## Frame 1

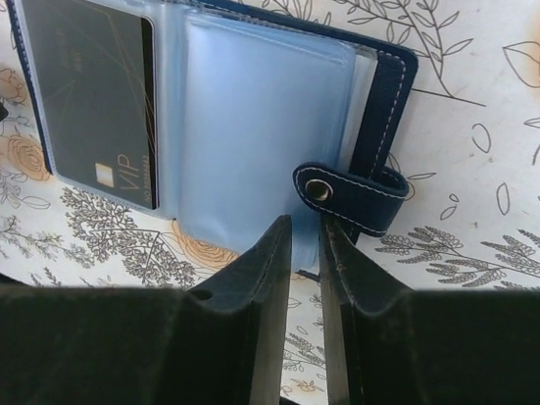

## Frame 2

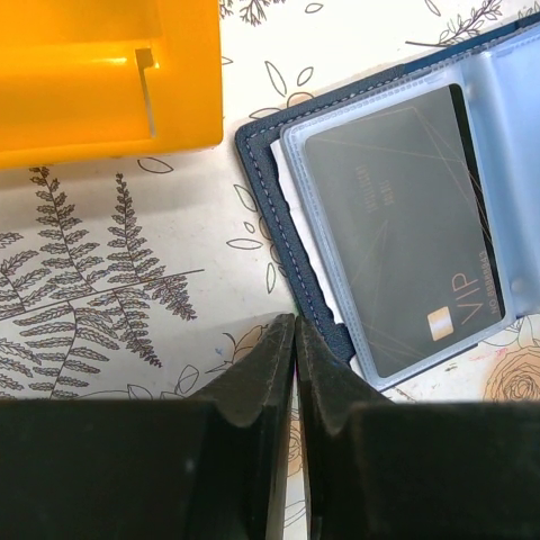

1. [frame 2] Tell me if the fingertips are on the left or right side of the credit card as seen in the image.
Left.
